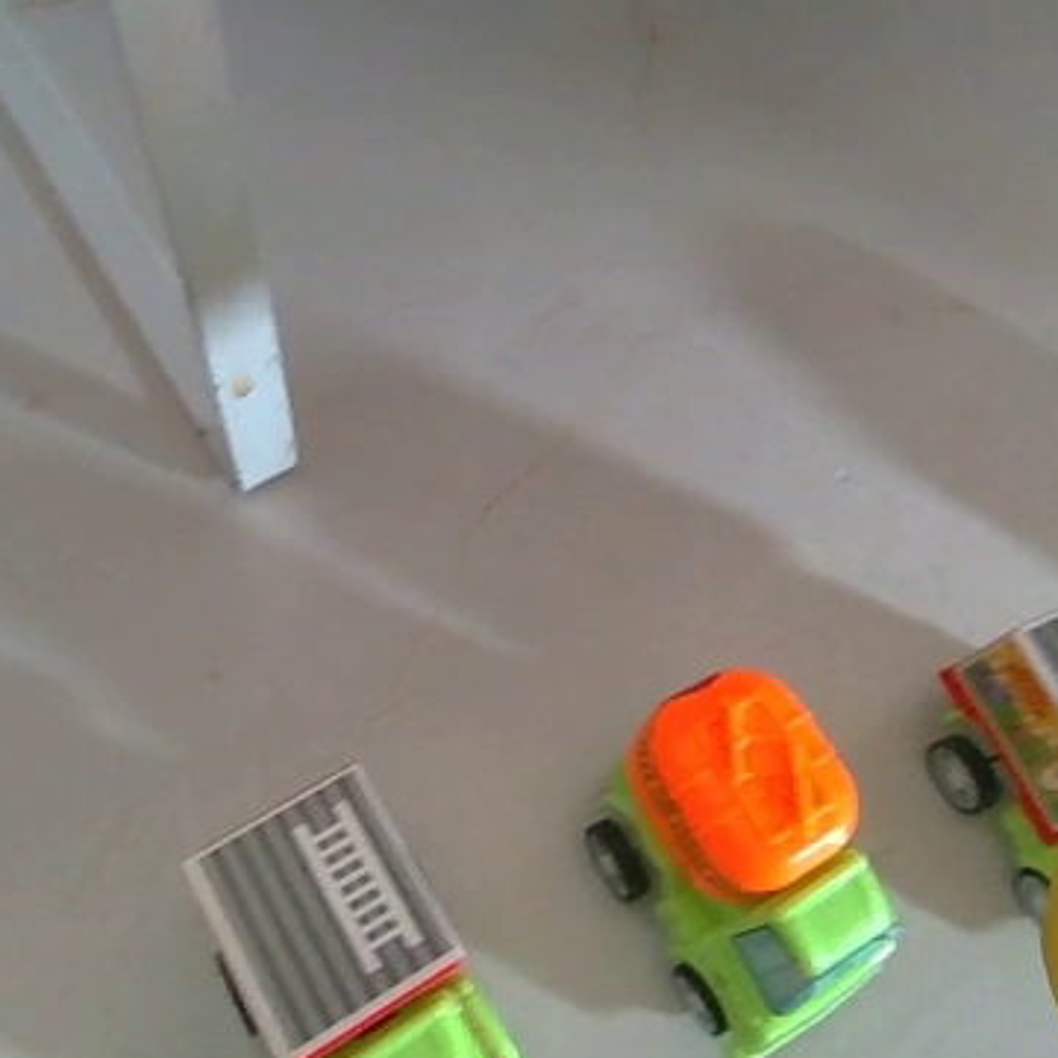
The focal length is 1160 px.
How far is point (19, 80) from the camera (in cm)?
25.6
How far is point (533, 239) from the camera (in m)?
0.25
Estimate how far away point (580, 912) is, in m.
0.18
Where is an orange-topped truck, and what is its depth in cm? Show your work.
Position in the image: (730, 803)
Endpoints: (653, 715), (842, 1002)
Apparent size = √((842 - 653)² + (1002 - 715)²) = 344 px
True size ≈ 4.9 cm
Depth = focal length × true size / apparent size = 1160 × 4.9 / 344 = 16.5 cm
